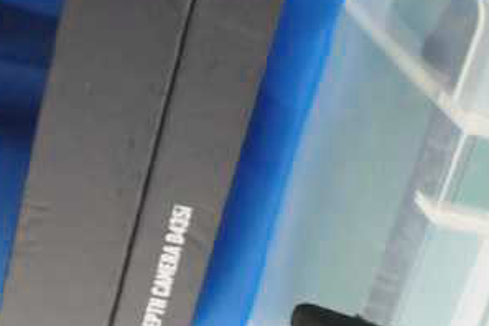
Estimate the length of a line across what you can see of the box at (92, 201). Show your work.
Physical span ≈ 3.0 cm
Edges: (25, 185), (138, 212)
Span in the image = √((138 - 25)² + (212 - 185)²) = 116 px
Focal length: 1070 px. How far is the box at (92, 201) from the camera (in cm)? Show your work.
Depth = focal length · physical span / span in the image = 1070 · 3.0 / 116 = 27.7 cm
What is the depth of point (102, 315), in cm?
28.9
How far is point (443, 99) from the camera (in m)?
0.233
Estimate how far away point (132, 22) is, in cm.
26.1
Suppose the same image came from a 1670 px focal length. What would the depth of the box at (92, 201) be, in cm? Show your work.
Depth = focal length · physical span / span in the image = 1670 · 3.0 / 116 = 43.2 cm
